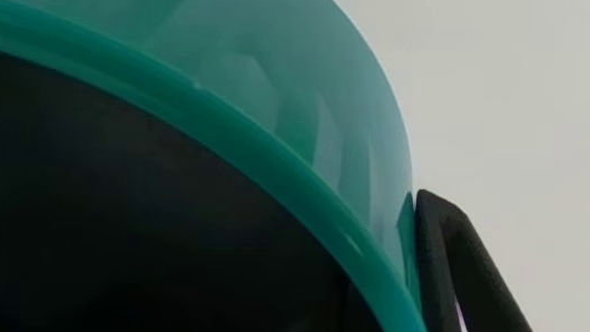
| est. distance the surface at (293, 193) to the surface at (385, 50) | 20 centimeters |
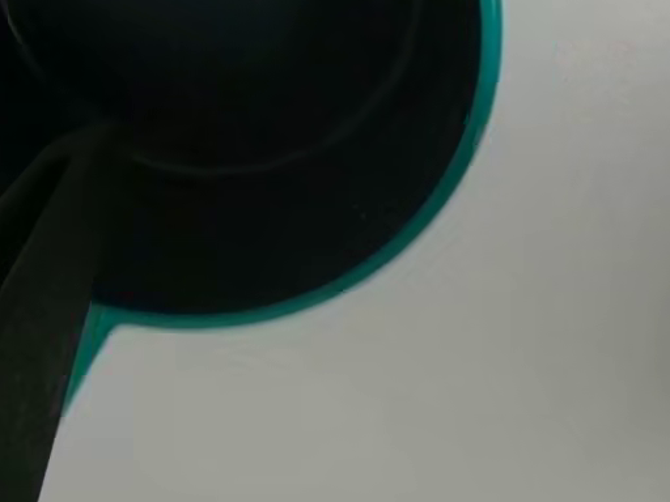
| est. distance the surface at (309, 71) to the surface at (228, 394) | 11 centimeters |
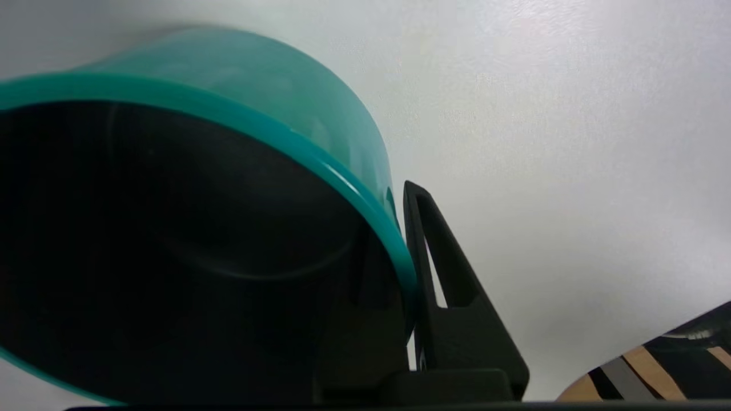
| est. distance the surface at (521, 305) to the surface at (706, 168) | 11 centimeters |
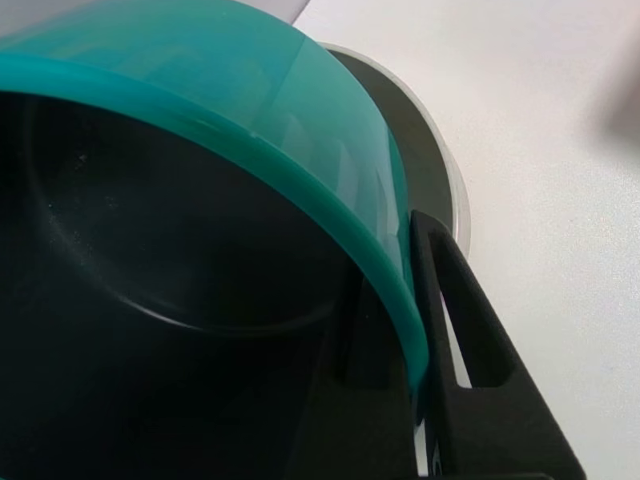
| est. distance the surface at (610, 405) to the surface at (74, 359) | 19 centimeters |
